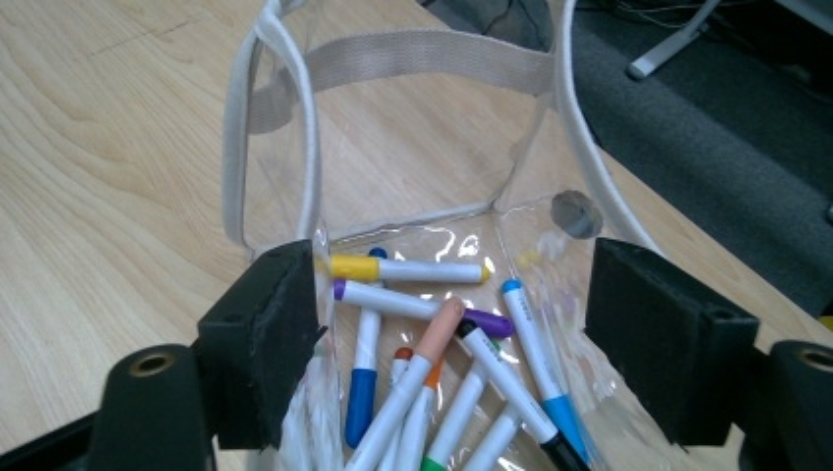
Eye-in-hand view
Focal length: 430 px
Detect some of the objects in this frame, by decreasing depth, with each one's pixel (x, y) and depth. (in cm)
1. clear plastic bag: [354, 126], 38.3 cm
2. purple marker: [388, 301], 29.3 cm
3. yellow marker: [362, 267], 28.9 cm
4. light blue marker: [555, 403], 28.3 cm
5. light blue marker: [364, 373], 27.4 cm
6. black marker: [551, 440], 26.2 cm
7. orange marker: [413, 438], 25.8 cm

